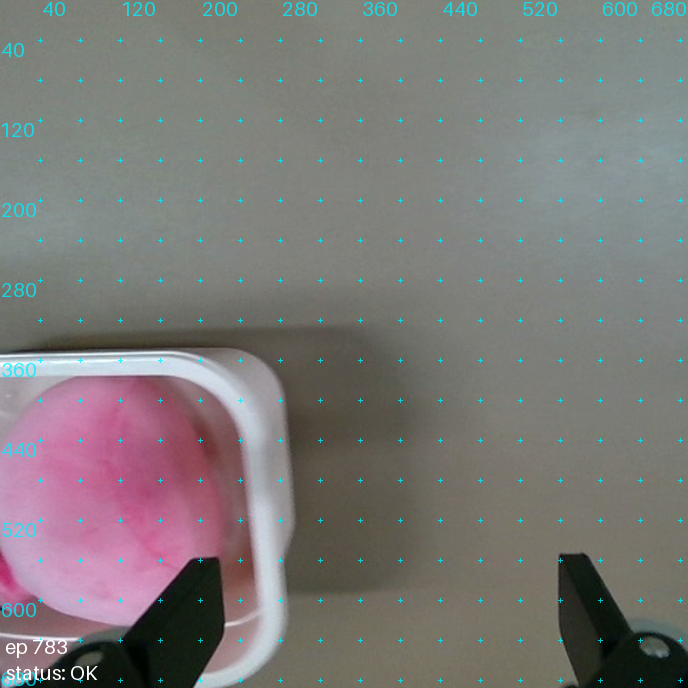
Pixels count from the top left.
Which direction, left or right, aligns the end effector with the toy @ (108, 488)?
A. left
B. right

A. left

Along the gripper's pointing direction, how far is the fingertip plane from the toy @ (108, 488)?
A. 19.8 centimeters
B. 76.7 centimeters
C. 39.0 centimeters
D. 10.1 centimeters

A. 19.8 centimeters

